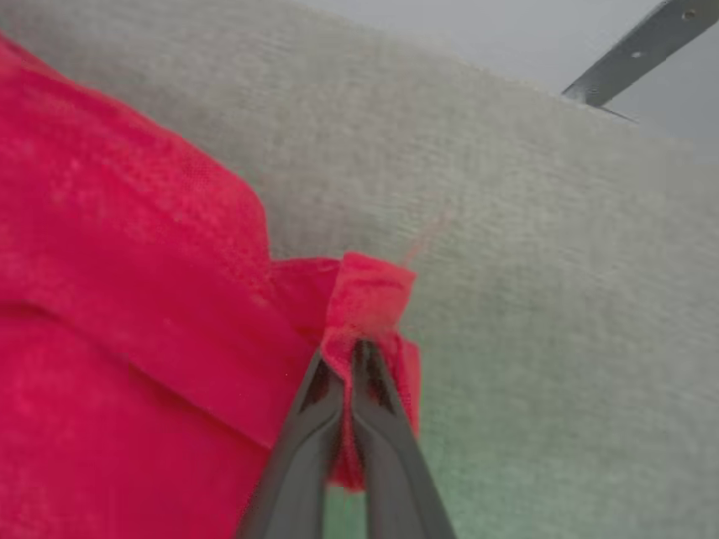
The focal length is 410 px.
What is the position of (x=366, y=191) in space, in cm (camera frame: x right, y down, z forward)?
(0.3, -3.0, 15.9)

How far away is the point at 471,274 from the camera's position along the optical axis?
15.8 cm

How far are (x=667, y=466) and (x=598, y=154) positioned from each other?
13.3cm

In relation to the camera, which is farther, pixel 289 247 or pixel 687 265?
pixel 687 265

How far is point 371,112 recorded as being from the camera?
171 mm

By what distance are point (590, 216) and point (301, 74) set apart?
5.31 inches

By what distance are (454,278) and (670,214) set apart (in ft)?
0.387

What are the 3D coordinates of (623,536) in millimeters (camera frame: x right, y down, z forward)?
(99, 100, 154)

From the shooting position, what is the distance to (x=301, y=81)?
168 millimetres

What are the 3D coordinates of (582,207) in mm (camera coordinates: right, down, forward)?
(95, -26, 181)

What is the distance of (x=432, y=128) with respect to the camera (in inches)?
6.89

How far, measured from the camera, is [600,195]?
0.185 m

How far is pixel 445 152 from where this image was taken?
17.2 cm

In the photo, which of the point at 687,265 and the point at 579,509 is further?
the point at 687,265

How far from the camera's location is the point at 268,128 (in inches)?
6.25

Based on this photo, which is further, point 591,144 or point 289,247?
point 591,144

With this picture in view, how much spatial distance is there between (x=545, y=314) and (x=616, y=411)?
47 mm

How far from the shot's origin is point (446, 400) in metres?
0.144

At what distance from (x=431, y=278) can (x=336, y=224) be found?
0.040 m

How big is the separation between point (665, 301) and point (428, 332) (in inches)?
4.45

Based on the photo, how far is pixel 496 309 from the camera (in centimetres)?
15.8
